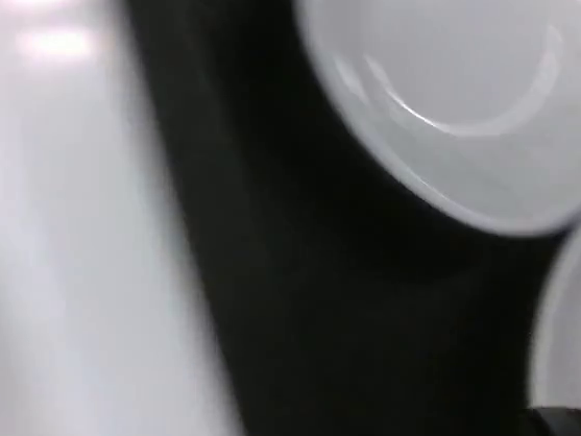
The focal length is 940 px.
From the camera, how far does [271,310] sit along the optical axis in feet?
0.902

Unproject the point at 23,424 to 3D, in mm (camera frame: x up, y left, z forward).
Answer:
(-56, 72, 251)

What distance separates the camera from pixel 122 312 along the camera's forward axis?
0.866ft

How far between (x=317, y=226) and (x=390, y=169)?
2.9cm

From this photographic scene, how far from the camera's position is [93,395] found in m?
0.259

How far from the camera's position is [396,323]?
291 millimetres

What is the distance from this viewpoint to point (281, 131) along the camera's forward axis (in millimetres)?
283

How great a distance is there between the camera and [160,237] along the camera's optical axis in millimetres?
270

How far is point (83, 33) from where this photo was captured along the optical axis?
0.270 metres

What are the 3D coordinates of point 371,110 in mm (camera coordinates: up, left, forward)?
(32, -24, 284)

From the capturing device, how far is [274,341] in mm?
274

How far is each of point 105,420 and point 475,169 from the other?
0.135m

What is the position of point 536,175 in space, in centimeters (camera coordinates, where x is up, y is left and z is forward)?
(1.3, -7.7, 30.0)

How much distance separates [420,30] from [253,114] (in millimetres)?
62

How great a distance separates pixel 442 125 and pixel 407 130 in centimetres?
1.4

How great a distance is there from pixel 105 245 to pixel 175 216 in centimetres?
2.2

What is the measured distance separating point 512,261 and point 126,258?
125 millimetres

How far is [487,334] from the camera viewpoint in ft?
0.987
